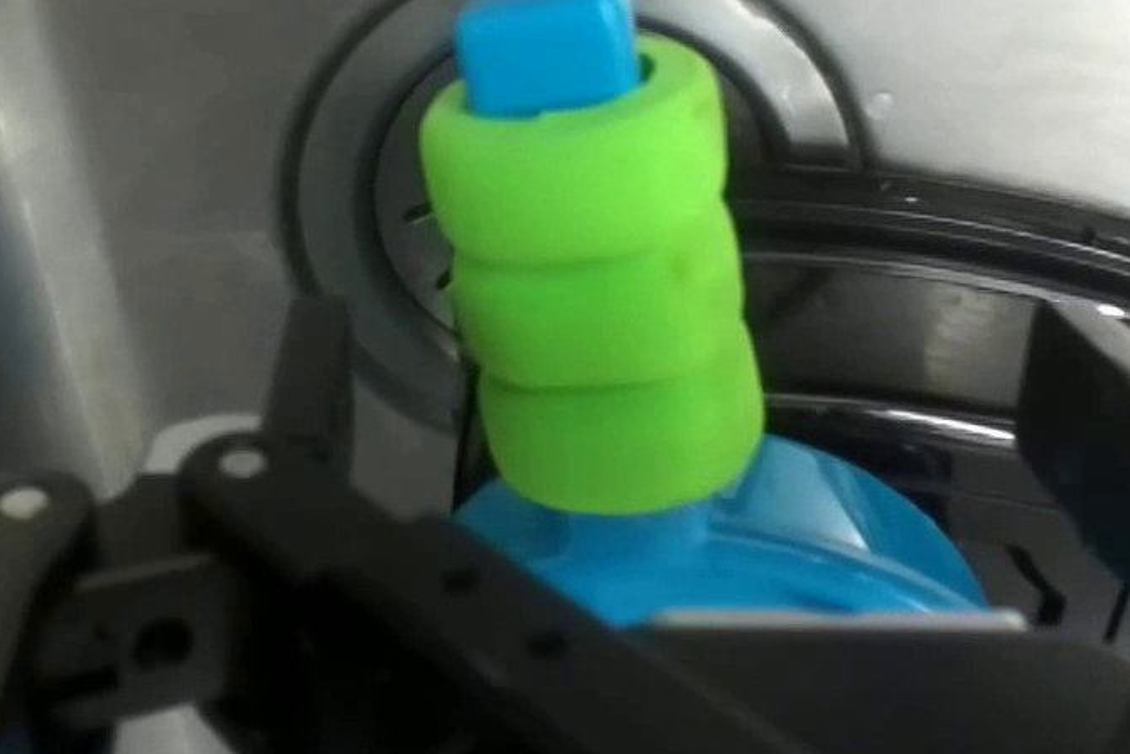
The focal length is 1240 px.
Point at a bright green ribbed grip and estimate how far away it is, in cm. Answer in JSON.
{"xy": [574, 193], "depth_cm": 13.1}
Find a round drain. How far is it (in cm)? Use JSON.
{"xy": [371, 248], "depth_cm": 25.2}
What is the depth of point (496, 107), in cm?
13.4
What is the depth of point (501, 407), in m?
0.148
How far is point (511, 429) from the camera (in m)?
0.149
